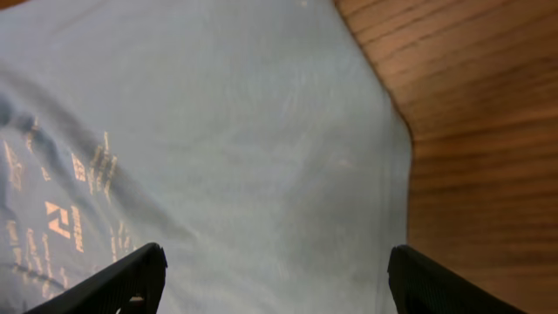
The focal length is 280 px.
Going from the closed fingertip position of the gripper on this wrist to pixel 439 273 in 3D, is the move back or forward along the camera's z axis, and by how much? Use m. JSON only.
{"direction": "back", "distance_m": 0.025}

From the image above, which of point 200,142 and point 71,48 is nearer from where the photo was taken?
point 200,142

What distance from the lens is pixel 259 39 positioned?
0.185 m

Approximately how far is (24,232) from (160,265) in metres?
0.411

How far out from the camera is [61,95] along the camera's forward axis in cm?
28.4

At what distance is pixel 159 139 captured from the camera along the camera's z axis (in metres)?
0.239

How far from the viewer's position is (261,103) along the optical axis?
0.193 meters

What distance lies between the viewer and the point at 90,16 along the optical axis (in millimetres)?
247

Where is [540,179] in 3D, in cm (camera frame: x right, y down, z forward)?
(13.0, 1.2, 13.8)

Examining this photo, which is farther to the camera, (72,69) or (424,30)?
(72,69)

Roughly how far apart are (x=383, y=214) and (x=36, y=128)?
37.1cm

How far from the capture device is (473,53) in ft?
0.456

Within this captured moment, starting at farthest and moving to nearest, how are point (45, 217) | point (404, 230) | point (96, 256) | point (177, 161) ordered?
1. point (45, 217)
2. point (96, 256)
3. point (177, 161)
4. point (404, 230)

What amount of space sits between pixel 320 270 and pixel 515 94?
0.501 feet

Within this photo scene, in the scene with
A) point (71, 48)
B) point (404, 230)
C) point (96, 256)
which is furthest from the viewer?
point (96, 256)

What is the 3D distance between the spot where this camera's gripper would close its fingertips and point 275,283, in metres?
0.137

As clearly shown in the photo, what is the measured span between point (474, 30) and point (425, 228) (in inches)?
4.23

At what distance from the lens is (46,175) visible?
0.323 metres

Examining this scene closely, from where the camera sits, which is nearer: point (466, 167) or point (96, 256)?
point (466, 167)

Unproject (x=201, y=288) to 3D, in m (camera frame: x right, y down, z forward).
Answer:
(-0.067, 0.118, 0.251)

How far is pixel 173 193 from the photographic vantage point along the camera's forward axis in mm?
244

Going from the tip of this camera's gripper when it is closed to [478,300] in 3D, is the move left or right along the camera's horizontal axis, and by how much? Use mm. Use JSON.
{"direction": "right", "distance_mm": 42}

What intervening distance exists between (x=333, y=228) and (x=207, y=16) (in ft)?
0.559

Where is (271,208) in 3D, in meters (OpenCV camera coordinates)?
(-0.004, 0.038, 0.205)

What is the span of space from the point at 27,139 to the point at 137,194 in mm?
180

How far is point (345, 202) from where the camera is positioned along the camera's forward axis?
181mm

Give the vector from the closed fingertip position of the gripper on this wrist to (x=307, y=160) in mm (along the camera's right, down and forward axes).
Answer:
(21, -31, 92)
